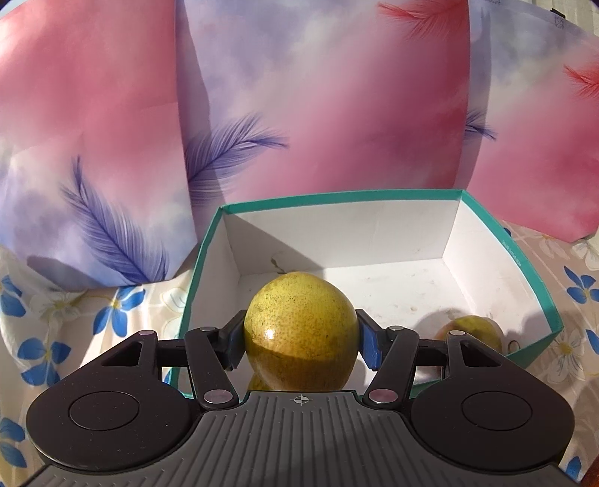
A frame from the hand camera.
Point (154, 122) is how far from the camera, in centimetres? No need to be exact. Roughly 27 centimetres from the viewpoint.
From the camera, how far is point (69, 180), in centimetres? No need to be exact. The camera is 26 centimetres from point (69, 180).
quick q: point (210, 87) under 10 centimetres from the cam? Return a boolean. False
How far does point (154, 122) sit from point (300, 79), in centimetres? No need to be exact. It comes to 17 centimetres.
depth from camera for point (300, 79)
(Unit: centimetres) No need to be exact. About 27 centimetres.
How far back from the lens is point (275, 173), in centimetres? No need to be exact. Point (275, 173) sits about 33 centimetres away.
